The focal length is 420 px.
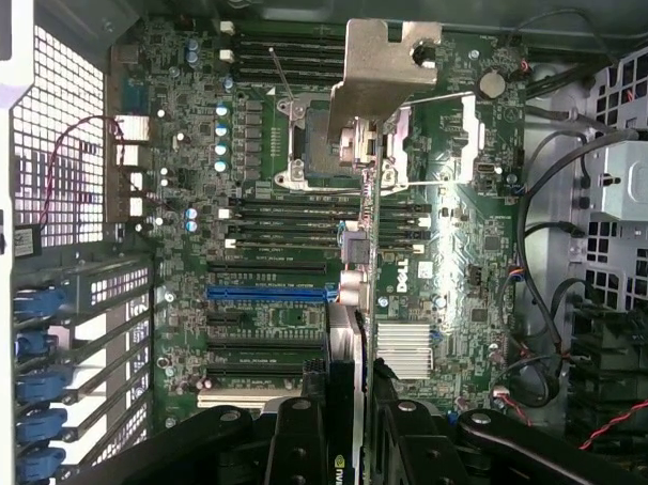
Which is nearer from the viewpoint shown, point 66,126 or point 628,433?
point 66,126

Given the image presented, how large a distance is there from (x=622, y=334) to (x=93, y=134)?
358 mm

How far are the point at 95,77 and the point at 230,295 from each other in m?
0.174

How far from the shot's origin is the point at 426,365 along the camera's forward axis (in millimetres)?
329

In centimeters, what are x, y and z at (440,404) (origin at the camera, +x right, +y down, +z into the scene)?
(9.4, 13.1, 33.8)

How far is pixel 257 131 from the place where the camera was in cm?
31.9

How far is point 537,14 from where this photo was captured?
29.4 cm

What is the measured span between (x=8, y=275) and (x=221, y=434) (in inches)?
5.32

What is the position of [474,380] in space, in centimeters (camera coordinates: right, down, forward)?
(12.2, 11.2, 33.8)

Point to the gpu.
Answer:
(357, 303)

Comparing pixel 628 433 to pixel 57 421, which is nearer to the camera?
pixel 57 421

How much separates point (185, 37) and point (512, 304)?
0.328 m

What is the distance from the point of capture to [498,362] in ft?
1.108

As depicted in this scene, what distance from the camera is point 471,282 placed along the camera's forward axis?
33.3cm

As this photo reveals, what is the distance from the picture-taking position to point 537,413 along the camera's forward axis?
13.33 inches

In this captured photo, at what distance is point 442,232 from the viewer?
330 mm

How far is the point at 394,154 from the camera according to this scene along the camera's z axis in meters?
0.317

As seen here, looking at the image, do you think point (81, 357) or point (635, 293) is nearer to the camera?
point (81, 357)
